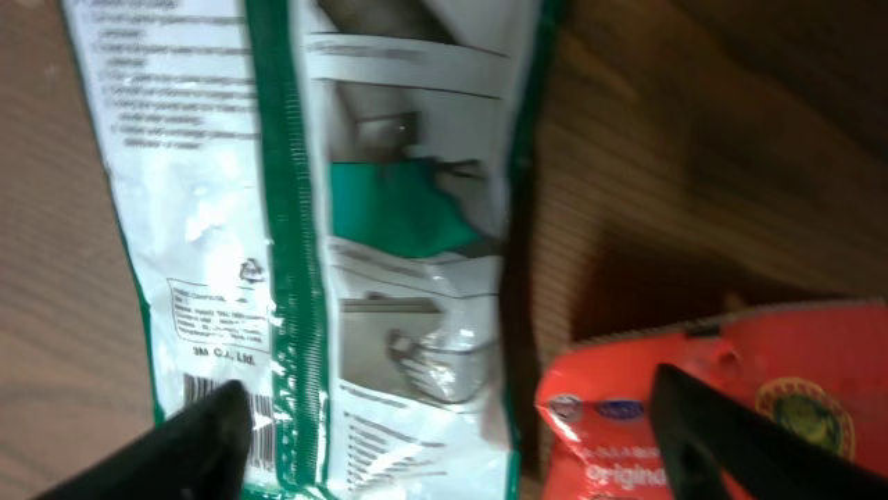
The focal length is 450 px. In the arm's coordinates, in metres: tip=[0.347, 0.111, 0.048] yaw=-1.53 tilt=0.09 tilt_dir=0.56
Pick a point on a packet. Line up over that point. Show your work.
Packet: at (312, 229)
Spot straight below the gripper: (443, 352)
Gap right in the picture ≈ -0.035 m
Gap up in the picture ≈ 0.029 m
Picture right, in the arm's axes = (cos(yaw), sin(yaw)) = (cos(-1.53), sin(-1.53)) = (0.041, -0.999)
Picture up, in the arm's axes = (-sin(yaw), cos(yaw)) = (0.999, 0.041)
Move = gap right × picture right + gap up × picture up = -0.035 × (0.041, -0.999) + 0.029 × (0.999, 0.041) = (0.028, 0.036) m
Goal = tip + move = (0.347, 0.111) + (0.028, 0.036) = (0.375, 0.147) m
Length of the move = √(0.028² + 0.036²) = 0.046 m
Already lined up (within 0.02 m)? 0.046 ≥ 0.02, so no
